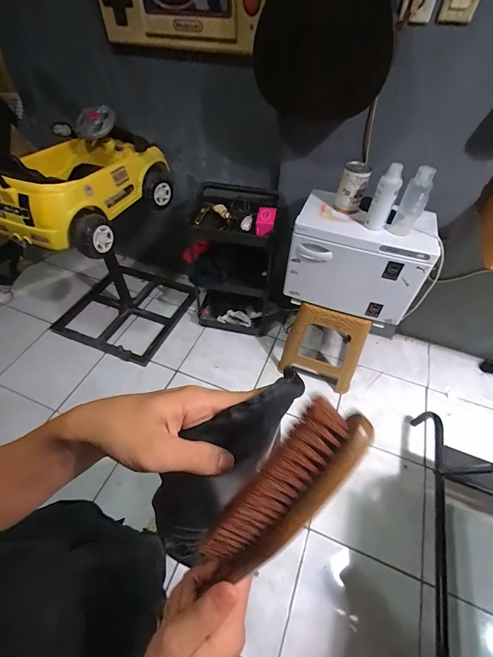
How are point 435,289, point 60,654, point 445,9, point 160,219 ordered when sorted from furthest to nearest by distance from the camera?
1. point 160,219
2. point 435,289
3. point 445,9
4. point 60,654

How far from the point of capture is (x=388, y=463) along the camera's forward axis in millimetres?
1276

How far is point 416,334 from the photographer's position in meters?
1.662

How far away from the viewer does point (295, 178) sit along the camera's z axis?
1308 mm

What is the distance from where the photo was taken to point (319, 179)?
1.283 metres

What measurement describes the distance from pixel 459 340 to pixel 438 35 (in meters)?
1.280

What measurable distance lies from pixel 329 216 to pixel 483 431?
1.186 metres

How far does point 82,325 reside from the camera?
5.511 feet

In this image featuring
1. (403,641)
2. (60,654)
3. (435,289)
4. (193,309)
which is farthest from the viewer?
(193,309)

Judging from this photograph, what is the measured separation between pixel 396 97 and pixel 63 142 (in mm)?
1265

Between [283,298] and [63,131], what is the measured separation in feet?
3.964

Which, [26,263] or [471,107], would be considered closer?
[471,107]

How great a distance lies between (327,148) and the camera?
1.153 meters

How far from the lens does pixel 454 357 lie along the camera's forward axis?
1.613m

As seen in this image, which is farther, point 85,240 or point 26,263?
point 26,263

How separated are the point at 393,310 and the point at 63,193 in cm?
118.6

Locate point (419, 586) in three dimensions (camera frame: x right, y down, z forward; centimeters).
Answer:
(57.6, 85.9, 100.2)

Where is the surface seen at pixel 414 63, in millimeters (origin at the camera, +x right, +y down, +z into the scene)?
(491, -777, 882)

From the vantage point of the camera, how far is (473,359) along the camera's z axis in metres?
1.620

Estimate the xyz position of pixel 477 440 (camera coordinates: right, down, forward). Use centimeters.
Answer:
(101.1, 49.0, 132.1)

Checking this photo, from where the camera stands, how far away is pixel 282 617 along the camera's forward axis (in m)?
0.956

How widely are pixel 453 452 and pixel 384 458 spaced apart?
266 mm

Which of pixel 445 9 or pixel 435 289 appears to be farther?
pixel 435 289
